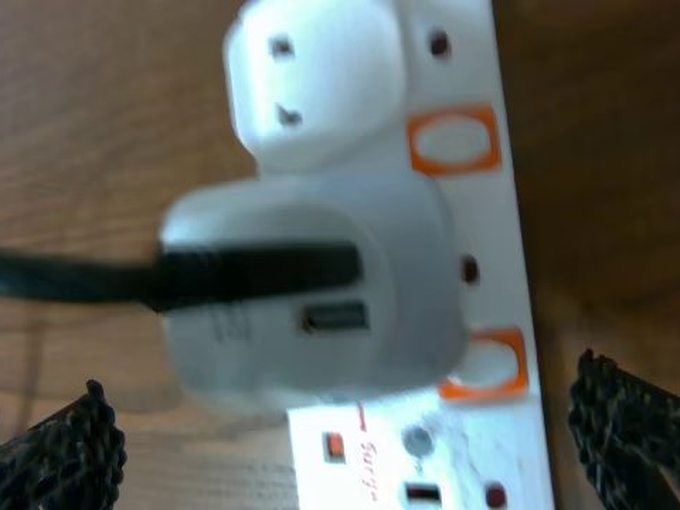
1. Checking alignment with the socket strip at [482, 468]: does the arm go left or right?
Right
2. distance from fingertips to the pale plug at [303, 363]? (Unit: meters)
0.016 m
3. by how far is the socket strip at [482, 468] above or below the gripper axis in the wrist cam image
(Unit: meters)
Down 0.023 m
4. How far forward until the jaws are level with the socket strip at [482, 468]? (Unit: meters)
0.008 m
